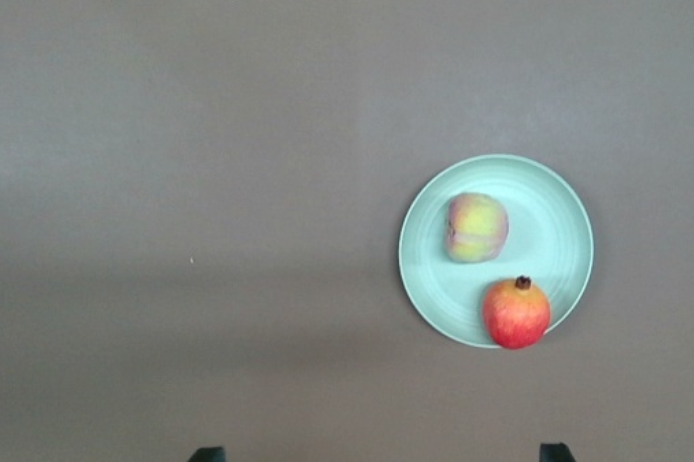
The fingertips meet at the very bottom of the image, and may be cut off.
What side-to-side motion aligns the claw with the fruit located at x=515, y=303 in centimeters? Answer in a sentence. I need to move sideways to line up with the fruit located at x=515, y=303, and the move is 12 cm to the right.
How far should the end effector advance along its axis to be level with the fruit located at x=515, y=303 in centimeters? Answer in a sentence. Along where the gripper points, the separation between its tips and the fruit located at x=515, y=303 is 42 cm.
